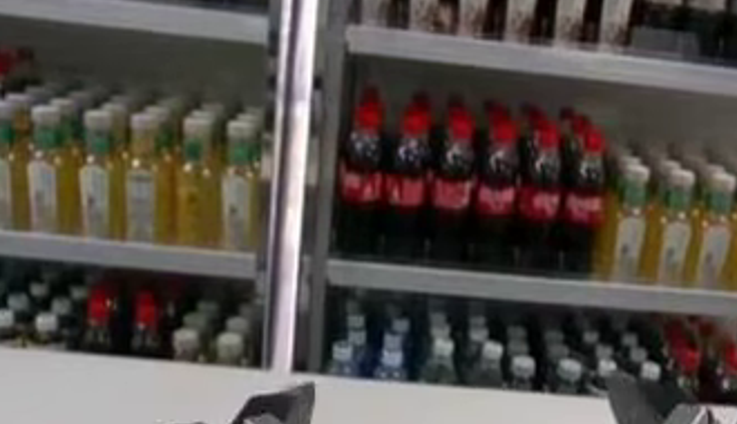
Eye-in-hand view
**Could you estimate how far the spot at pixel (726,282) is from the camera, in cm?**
115.8cm.

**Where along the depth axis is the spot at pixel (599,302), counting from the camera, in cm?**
115.5cm.

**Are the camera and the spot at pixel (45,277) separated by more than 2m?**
No.

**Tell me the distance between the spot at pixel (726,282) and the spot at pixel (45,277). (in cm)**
120.4cm.

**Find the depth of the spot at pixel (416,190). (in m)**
1.159m.

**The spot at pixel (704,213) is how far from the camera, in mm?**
1137mm.

